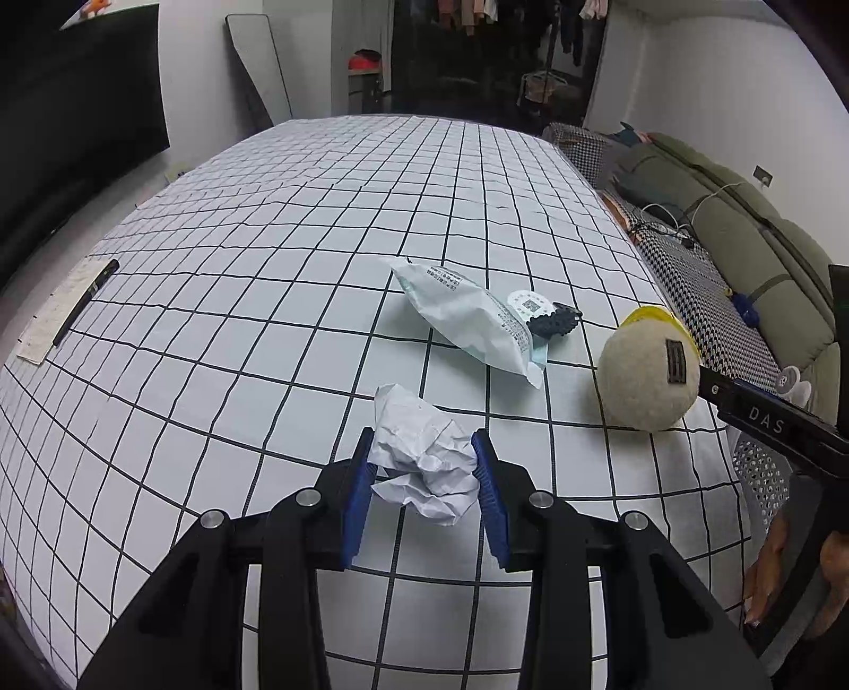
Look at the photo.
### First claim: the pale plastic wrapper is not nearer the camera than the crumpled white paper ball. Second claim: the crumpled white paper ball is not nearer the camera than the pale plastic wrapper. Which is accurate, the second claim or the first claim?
The first claim.

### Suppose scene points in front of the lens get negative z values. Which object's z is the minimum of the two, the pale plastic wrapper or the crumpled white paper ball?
The pale plastic wrapper.

